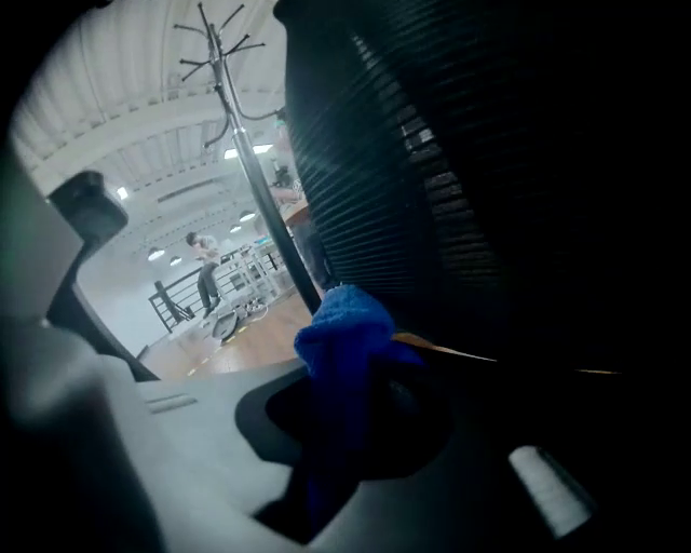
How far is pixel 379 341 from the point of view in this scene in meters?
0.087

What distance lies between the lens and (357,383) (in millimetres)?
78

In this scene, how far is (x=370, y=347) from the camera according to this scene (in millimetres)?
85

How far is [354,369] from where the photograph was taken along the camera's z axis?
7.9 centimetres

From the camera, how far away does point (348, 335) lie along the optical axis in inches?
3.24
